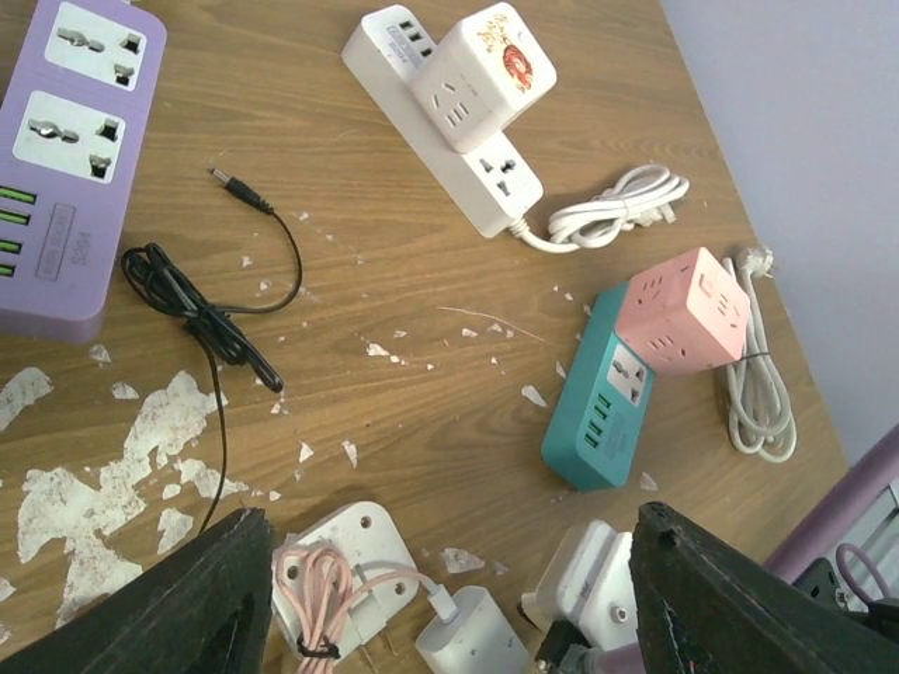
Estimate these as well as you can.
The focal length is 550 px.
[request] Tell me the width of the plug near x=488, y=70 in the real world.
[reply] Around 7.5 cm.
[request] The plug near x=488, y=70 or the purple power strip near x=63, y=218, farther from camera?
[reply] The plug.
[request] The plug near x=488, y=70 and the purple power strip near x=63, y=218: distance?
[reply] Around 21.5 cm.
